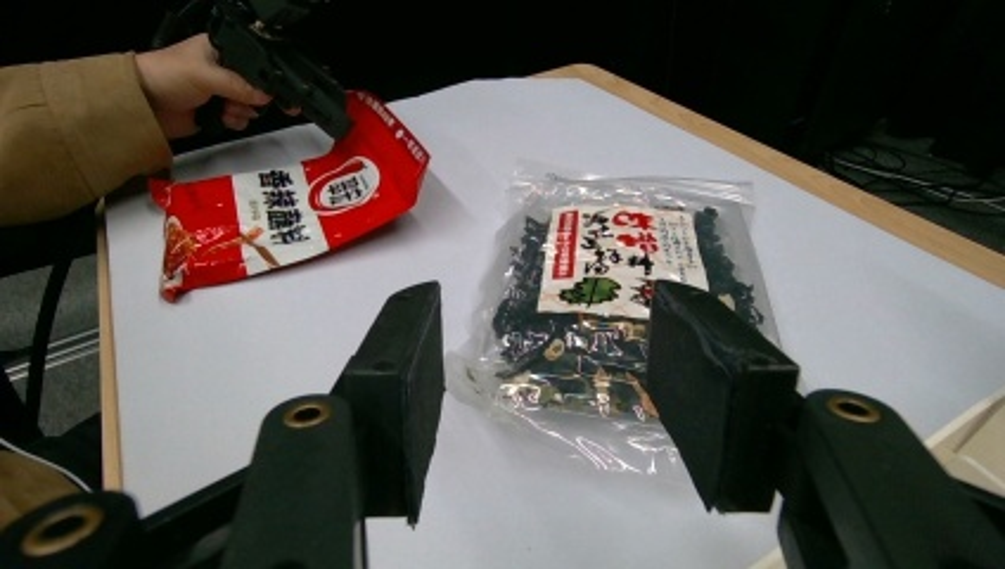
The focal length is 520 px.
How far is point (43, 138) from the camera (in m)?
0.39
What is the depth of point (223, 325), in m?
0.33
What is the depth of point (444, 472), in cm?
25.2
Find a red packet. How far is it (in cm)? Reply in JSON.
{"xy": [252, 221], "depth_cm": 39.0}
